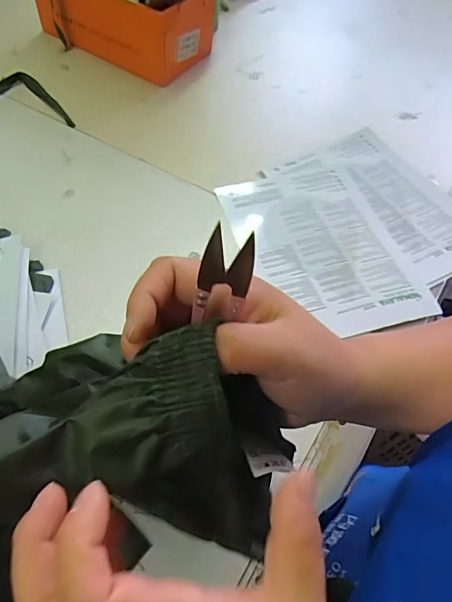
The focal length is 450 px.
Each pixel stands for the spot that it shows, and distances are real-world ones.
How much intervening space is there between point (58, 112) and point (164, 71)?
0.199 meters

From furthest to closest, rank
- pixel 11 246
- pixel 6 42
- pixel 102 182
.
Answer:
pixel 6 42 → pixel 102 182 → pixel 11 246

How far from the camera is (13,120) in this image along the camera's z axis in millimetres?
741

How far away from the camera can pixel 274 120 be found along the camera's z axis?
0.914 meters

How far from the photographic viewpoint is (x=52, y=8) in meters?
0.805

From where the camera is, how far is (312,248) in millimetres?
649

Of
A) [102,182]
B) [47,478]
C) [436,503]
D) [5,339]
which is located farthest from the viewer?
[102,182]

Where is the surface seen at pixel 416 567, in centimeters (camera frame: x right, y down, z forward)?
(7.5, 10.5, 17.6)

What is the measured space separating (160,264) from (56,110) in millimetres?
657

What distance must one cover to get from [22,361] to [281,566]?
15.99 inches

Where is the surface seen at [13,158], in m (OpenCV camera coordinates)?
(-0.327, -0.215, 0.683)

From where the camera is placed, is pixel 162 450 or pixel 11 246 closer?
pixel 162 450

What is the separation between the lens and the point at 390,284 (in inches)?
24.60

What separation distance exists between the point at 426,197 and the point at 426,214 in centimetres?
4.8

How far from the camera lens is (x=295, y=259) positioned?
0.634 meters

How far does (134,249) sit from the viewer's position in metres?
0.596

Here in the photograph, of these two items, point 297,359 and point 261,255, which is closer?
point 297,359

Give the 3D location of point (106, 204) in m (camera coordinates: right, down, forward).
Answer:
(-0.172, -0.136, 0.647)

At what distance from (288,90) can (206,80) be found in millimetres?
149

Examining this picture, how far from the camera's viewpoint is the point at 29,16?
33.27 inches

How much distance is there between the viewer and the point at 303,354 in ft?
0.643

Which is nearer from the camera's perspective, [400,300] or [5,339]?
[5,339]

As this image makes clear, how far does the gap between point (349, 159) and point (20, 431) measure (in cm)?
71.5
